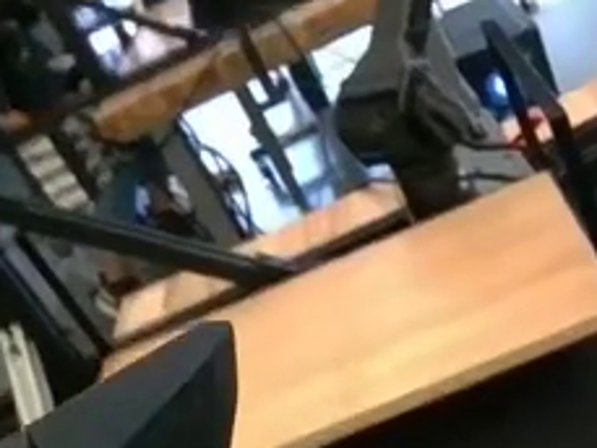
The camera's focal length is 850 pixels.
Prompt: State how much farther from the camera the surface at (x=348, y=19) is than the shelf at (x=413, y=332). In cm, please. Leave out the unit.
Response: 109.0

Prompt: From the surface at (x=522, y=209), how far is the shelf at (x=413, y=332), in cm? Leave out the unit.
Response: 13.9

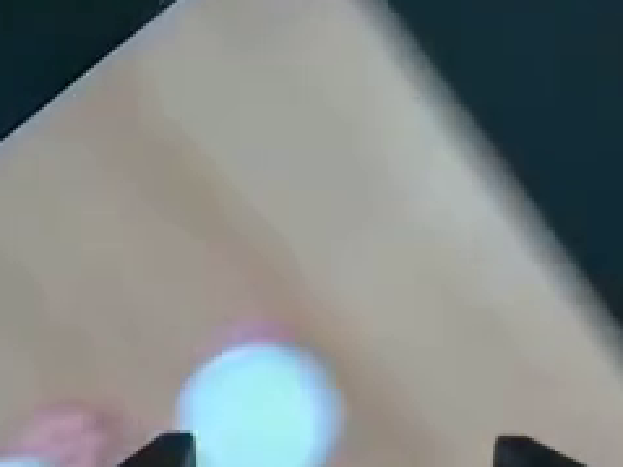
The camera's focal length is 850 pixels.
Prompt: State how much farther from the camera the surface at (x=418, y=24) is than the surface at (x=115, y=82). In cm, please. Leave out the unit.
Response: 5.1

Prompt: From the surface at (x=418, y=24), how far is the surface at (x=280, y=76), in cm? Leave out the unit.
Response: 6.5

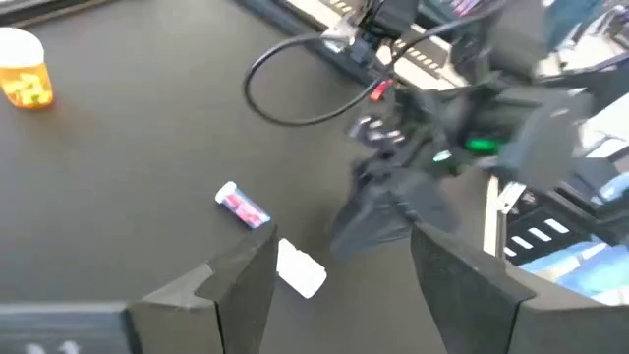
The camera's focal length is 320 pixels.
Prompt: State how much farther from the camera the surface at (x=559, y=222) is than the surface at (x=125, y=240). In cm, please. Leave out the unit.
Response: 32.8

Prompt: From the surface at (x=125, y=240), how far is the surface at (x=512, y=198), in cm? Leave out the unit.
Response: 59.0

